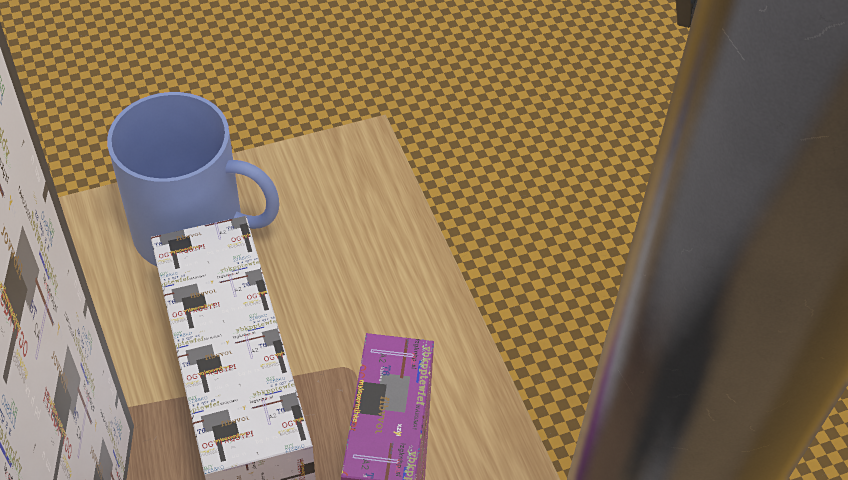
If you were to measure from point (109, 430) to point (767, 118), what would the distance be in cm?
47.0

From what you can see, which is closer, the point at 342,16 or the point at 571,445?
the point at 571,445

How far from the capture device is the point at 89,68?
2.344 m

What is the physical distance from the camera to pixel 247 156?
101.2 cm

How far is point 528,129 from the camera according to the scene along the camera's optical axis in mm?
2282

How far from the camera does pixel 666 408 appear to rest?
36.2cm

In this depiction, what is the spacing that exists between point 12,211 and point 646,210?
10.28 inches

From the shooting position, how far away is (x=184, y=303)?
33.04 inches

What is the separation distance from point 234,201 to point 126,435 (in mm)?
279

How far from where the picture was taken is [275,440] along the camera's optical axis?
0.778 m

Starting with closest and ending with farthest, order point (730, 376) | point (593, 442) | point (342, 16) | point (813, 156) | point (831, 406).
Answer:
point (813, 156) → point (730, 376) → point (831, 406) → point (593, 442) → point (342, 16)

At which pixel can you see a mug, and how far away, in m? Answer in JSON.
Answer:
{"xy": [177, 150], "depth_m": 0.953}

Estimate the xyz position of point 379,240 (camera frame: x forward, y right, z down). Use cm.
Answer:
(96.3, -3.5, 0.0)

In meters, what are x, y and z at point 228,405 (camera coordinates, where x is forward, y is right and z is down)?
(0.792, -0.127, 0.107)

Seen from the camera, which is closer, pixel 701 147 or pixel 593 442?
pixel 701 147

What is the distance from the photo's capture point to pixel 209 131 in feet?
3.038

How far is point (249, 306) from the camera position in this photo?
2.754 ft

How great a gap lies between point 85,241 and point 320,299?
0.632 feet
